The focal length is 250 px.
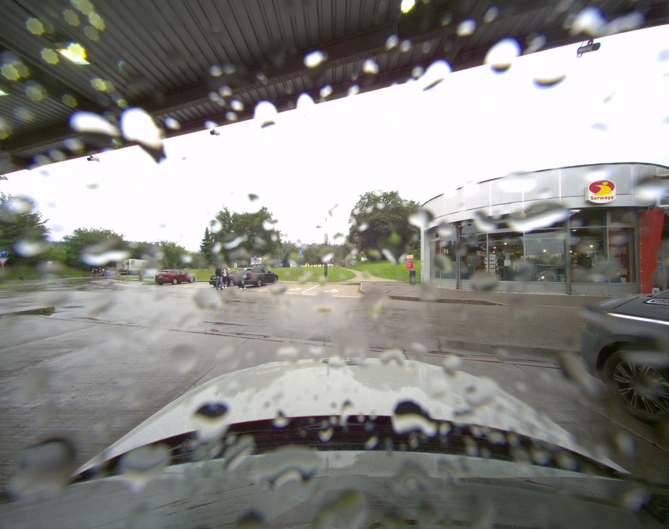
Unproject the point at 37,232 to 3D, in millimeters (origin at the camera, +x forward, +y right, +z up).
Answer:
(41939, -50568, 5018)

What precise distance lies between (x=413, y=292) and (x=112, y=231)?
76.9 metres

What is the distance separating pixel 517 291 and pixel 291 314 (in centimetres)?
1059

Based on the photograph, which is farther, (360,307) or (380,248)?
(380,248)

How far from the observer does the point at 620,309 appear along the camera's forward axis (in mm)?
2610

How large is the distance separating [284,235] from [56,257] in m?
43.9

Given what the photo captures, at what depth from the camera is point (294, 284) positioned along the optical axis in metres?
21.7

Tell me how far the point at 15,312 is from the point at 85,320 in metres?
3.29

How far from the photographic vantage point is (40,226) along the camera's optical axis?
4172cm

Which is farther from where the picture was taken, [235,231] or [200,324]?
[235,231]

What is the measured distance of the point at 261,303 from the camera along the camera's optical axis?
35.1 ft

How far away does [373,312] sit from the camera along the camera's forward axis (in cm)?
802

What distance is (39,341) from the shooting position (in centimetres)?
525

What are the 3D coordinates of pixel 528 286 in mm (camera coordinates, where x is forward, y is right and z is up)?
(11534, 8749, -1073)

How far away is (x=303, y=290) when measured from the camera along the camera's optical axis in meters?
16.4

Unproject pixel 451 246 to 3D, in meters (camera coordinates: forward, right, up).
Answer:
(21.71, 9.72, 1.39)

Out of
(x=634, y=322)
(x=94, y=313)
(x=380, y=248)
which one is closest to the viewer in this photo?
(x=634, y=322)

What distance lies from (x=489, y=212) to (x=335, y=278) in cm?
1487

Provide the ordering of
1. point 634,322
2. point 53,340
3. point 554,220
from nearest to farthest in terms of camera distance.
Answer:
point 634,322
point 53,340
point 554,220

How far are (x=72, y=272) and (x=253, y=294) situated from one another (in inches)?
2406

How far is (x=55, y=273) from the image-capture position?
46179mm

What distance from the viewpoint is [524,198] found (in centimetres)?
1135

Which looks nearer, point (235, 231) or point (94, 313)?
point (94, 313)
